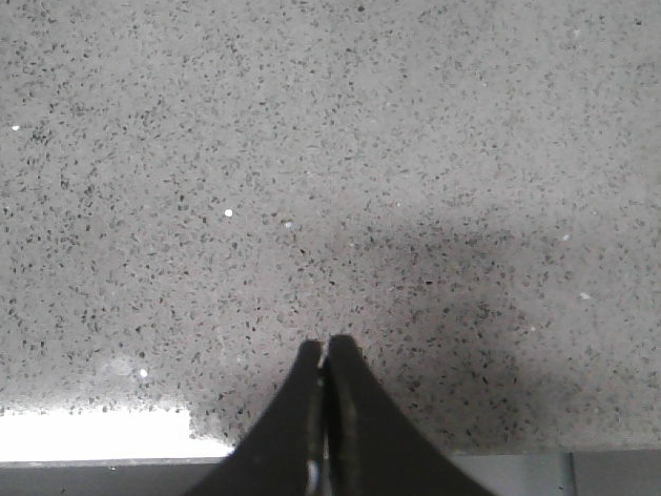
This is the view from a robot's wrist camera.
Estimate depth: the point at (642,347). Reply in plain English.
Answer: Estimated at 24.2 centimetres.
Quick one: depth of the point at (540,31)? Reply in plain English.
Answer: 27.0 centimetres, roughly.
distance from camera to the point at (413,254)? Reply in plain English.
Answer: Maybe 24.2 centimetres.
